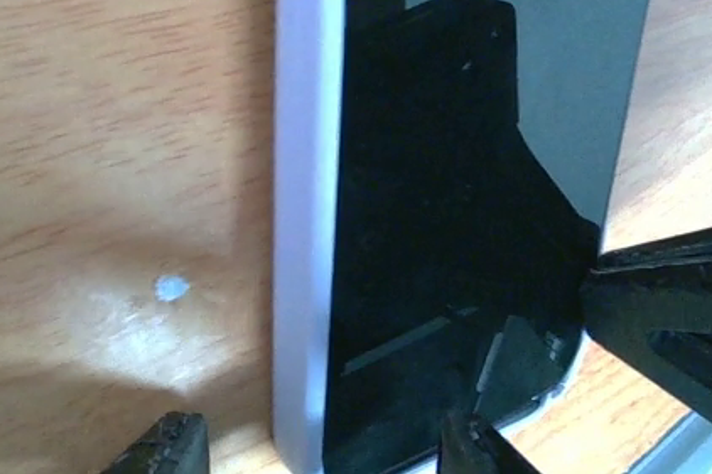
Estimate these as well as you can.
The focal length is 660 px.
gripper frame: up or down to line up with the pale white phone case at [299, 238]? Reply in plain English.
It's up in the gripper's frame.
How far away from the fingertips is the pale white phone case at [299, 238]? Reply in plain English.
About 3.2cm straight-line.
